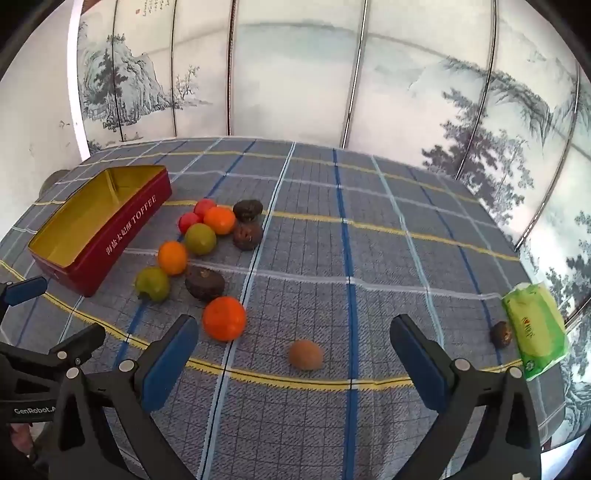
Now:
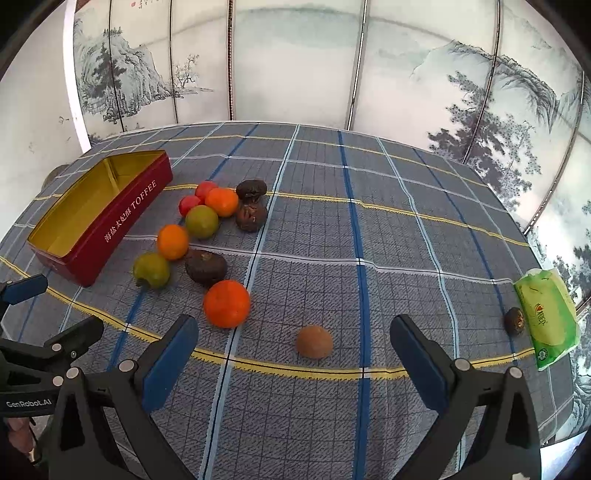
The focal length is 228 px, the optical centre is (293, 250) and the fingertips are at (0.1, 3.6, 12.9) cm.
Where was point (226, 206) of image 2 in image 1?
[223, 225]
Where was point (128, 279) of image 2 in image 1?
[129, 291]
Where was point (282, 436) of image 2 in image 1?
[276, 442]
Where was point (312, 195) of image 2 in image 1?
[306, 215]
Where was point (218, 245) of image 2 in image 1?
[216, 262]
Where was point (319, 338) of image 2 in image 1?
[310, 352]
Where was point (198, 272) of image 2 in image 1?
[197, 287]
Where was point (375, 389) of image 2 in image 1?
[362, 399]
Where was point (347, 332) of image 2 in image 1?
[337, 346]
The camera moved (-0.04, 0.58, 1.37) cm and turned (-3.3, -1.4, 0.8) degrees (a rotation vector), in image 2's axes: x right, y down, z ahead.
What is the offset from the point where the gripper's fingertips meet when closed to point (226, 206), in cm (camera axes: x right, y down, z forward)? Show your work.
Match in image 1: (223, 225)
Lens distortion: small
Without the rotation = (223, 225) rotated by (3.3, 1.4, -0.8) degrees = (228, 213)
Parallax in y = 213 − 206 = 7 px, too small to triangulate
Depth by eye ≈ 24.1 cm
Right of the camera ≈ -7.5 cm
Down from the camera ≈ -4.8 cm
From the fingertips = (right, down, depth) − fingertips = (-7.5, -4.8, 24.1) − (0.1, 3.6, 12.9) = (-7.6, -8.4, 11.2) cm
Between the fingers? no
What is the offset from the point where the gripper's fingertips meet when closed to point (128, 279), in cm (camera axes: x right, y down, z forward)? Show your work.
Match in image 1: (129, 291)
Lens distortion: large, but it mostly cancels out here
Without the rotation = (129, 291) rotated by (3.3, 1.4, -0.8) degrees = (139, 279)
Parallax in x = 139 − 128 = 11 px
Pixels from centre = 139 − 293 = -154 px
Depth = (focal length × move right − pixels from centre × move ahead) / parallax = (228 × (-0.04) − (-154) × 1.37) / 11 = (-9.12 − (-210.98)) / 11 = 201.86 / 11 = 18.4 cm
Right of the camera ≈ -16.7 cm
Down from the camera ≈ 2.9 cm
From the fingertips = (right, down, depth) − fingertips = (-16.7, 2.9, 18.4) − (0.1, 3.6, 12.9) = (-16.8, -0.7, 5.5) cm
Between the fingers? no
